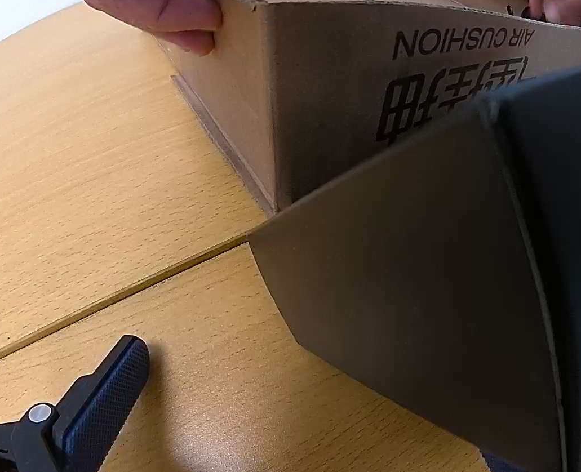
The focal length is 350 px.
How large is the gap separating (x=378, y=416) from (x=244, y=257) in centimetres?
7.6

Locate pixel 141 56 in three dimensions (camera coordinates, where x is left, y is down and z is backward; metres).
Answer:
(0.130, -0.156, -0.252)

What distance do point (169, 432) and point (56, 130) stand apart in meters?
0.202

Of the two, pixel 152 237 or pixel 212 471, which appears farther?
pixel 152 237

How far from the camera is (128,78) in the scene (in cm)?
22.5

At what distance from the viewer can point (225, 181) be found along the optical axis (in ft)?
0.502

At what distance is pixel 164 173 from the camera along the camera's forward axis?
0.511 ft

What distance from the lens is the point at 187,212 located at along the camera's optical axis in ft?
0.463

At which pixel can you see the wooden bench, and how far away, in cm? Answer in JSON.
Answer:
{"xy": [45, 188], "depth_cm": 15.2}

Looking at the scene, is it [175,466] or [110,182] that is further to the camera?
[110,182]

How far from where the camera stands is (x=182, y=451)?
89 millimetres

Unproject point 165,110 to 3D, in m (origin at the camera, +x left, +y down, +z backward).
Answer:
(0.076, -0.076, -0.191)

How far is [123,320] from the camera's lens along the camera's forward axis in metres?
0.113

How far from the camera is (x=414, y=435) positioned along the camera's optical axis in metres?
0.092

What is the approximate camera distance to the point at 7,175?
0.162 meters

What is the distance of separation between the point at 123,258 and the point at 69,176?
0.241ft

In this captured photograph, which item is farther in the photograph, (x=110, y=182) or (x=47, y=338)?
(x=110, y=182)

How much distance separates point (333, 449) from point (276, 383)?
28 millimetres

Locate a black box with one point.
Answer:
[468,255]

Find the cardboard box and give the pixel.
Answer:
[356,85]
